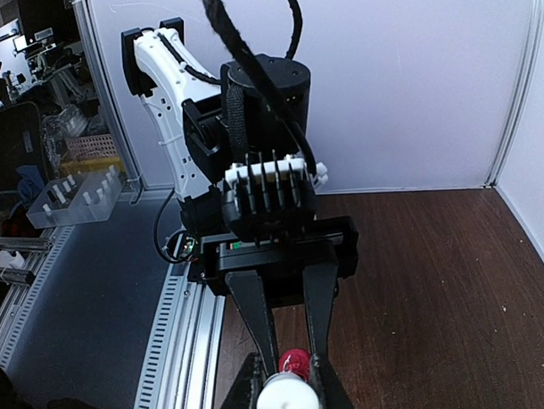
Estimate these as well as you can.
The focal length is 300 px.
What distance is the spot at pixel (x=256, y=214) from the camera at? (in millimetres) A rough figure will do. Say it as you would aloud.
One hundred five millimetres
What distance is the spot at pixel (x=48, y=299) from the camera at? (in millimetres) A rough figure will do. Say it as you would aloud.
Five hundred twenty-seven millimetres
What distance is the spot at pixel (x=160, y=74) from the camera at? (in millimetres) A rough figure will do. Say it as you would aloud.
Three hundred thirty-five millimetres
What distance is the spot at pixel (x=178, y=392) from the camera at? (in millimetres) A rough figure will do. Say it as you would aloud.
Three hundred ninety-three millimetres
What distance is the spot at pixel (x=483, y=74) from the camera at? (in millimetres) A rough figure will do. Say it as you would aloud.
Five hundred fifty millimetres
